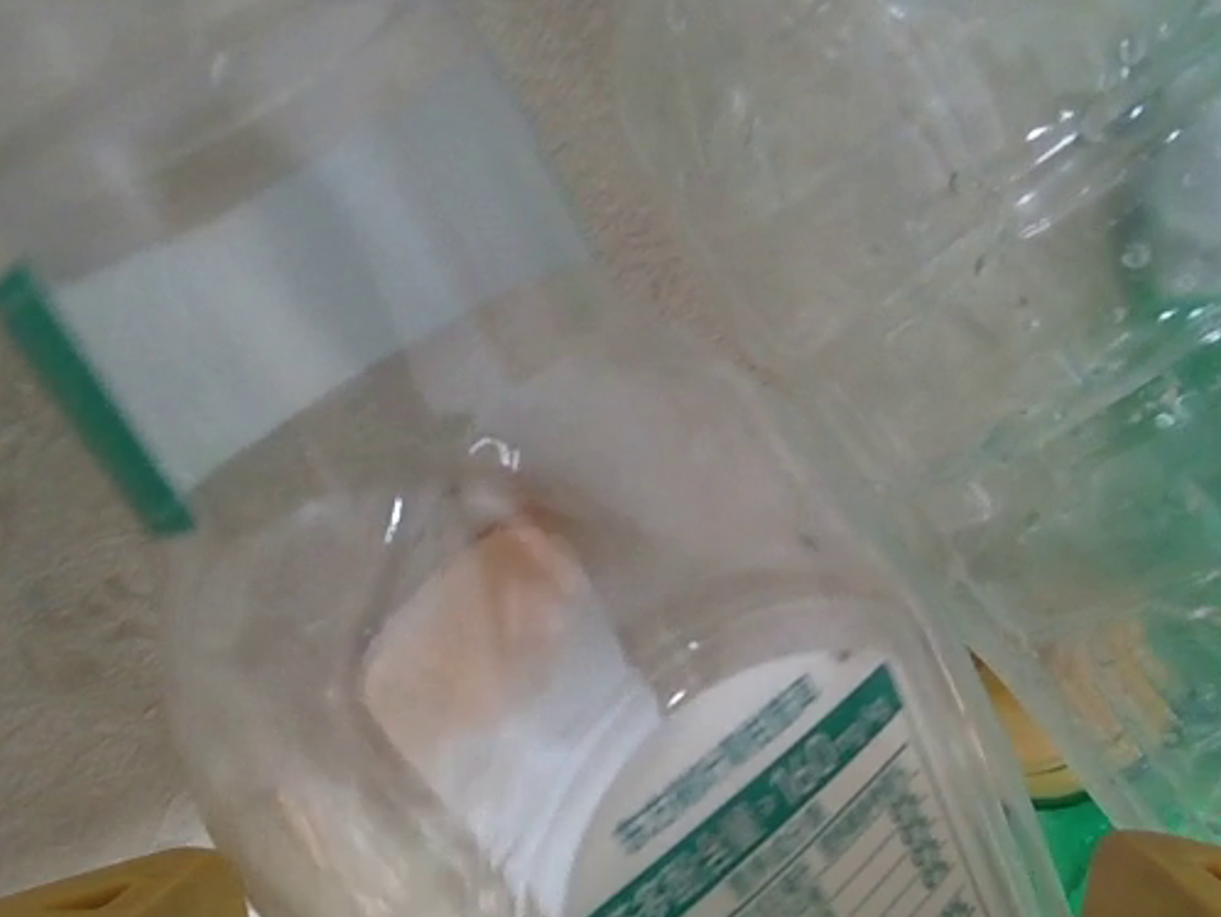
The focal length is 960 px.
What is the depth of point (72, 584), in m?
0.098
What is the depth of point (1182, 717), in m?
0.181
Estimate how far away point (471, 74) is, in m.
0.107
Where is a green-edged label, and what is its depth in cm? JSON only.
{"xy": [15, 297], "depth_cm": 9.2}
